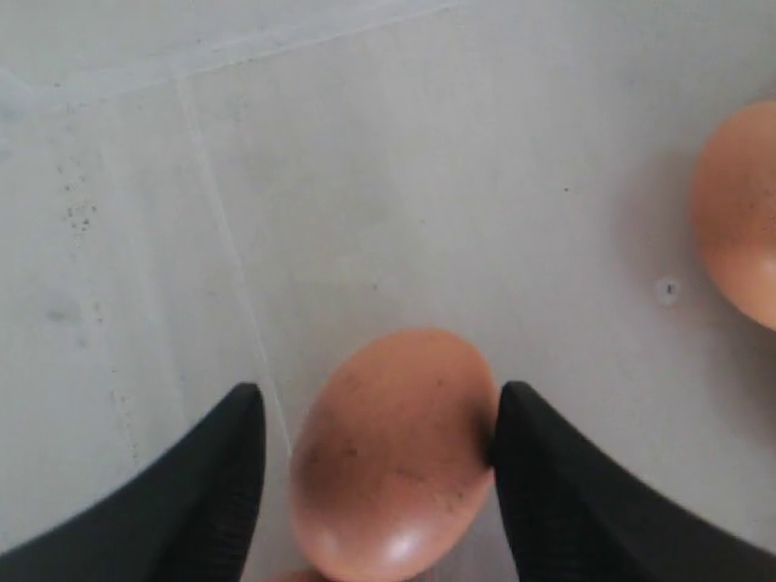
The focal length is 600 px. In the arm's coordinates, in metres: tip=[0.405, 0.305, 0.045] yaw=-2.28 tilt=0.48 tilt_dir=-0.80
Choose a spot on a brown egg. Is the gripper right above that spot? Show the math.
Brown egg: pixel (392, 478)
Spot straight below the gripper: (382, 423)
Offset right in the picture: about 0.002 m
Offset up in the picture: about -0.008 m
Picture right, in the arm's axes = (cos(yaw), sin(yaw)) = (cos(-2.28), sin(-2.28)) = (-0.651, -0.759)
Picture up, in the arm's axes = (-sin(yaw), cos(yaw)) = (0.759, -0.651)
Move = offset right * picture right + offset up * picture up = 0.002 * (-0.651, -0.759) + (-0.008) * (0.759, -0.651) = (-0.007, 0.004) m
New position = tip + move = (0.405, 0.305) + (-0.007, 0.004) = (0.398, 0.309) m
Distance to move = sqrt((-0.007)^2 + 0.004^2) = 0.008 m
Lined up (within 0.02 m)? 0.008 < 0.02, so yes
